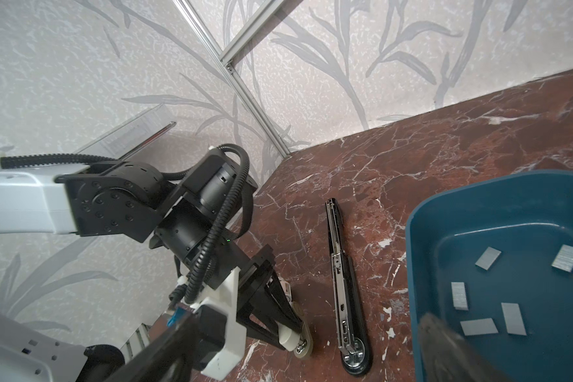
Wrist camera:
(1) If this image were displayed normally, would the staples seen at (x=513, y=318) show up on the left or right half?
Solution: right
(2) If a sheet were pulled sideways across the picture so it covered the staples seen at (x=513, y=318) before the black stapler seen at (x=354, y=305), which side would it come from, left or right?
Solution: right
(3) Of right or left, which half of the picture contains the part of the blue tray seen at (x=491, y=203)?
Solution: right
